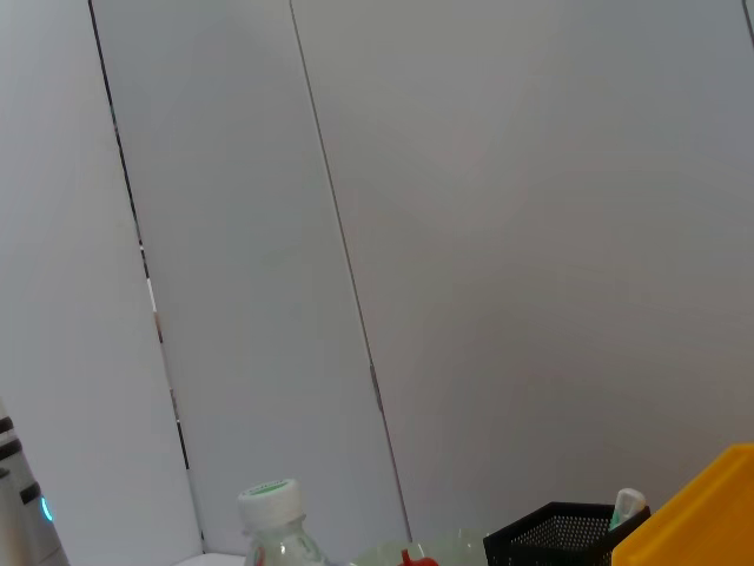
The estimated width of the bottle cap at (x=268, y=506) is 30 mm.
